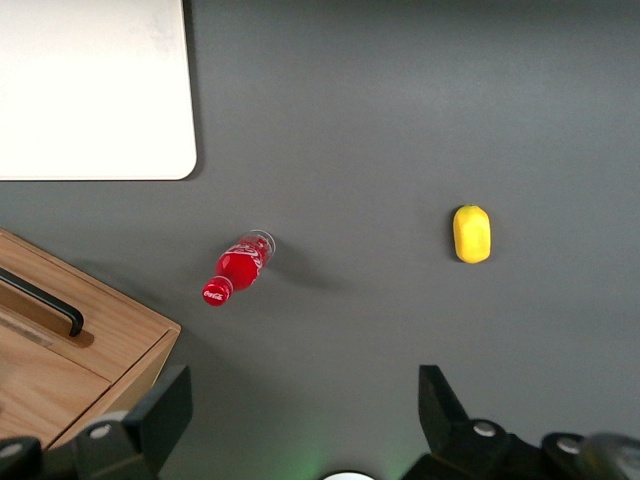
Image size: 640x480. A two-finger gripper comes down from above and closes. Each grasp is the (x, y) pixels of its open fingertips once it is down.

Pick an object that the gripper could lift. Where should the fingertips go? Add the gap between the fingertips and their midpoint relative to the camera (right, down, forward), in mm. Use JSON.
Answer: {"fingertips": [[444, 236], [492, 229]], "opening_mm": 67, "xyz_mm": [201, -11, 539]}

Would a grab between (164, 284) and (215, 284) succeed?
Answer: No

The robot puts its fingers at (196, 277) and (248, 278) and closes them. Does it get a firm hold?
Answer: Yes

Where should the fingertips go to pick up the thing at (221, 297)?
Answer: [[190, 278], [255, 289]]

